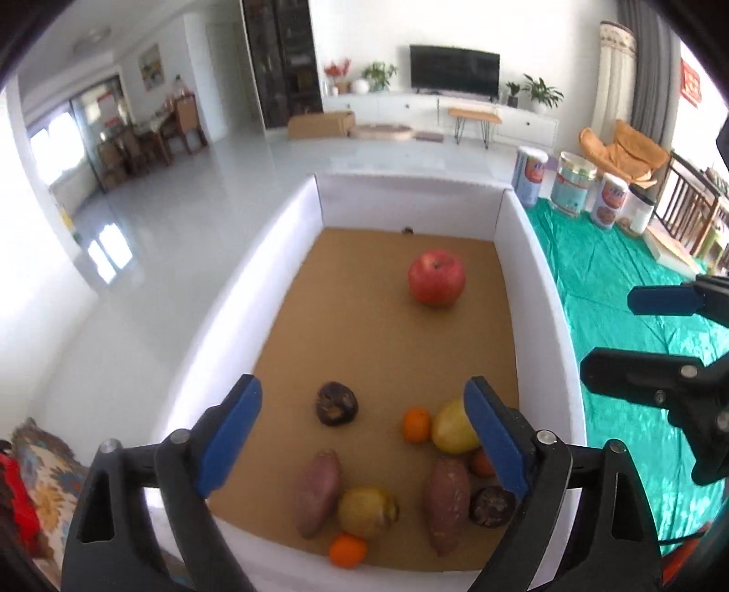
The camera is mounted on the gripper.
Taking depth into account, the yellow round fruit at <454, 426> and the red apple at <436, 283> are 0.155 m apart.
The vector from the white box at <533, 255> to point <192, 187> has a length of 2.803 m.
Relative to the yellow round fruit at <454, 426>, the white box at <533, 255> is further back by 0.048 m.
The picture puts the red apple at <436, 283> at a depth of 0.300 m.
The actual distance between point <373, 387> and point <587, 430> is close to 0.249 m.
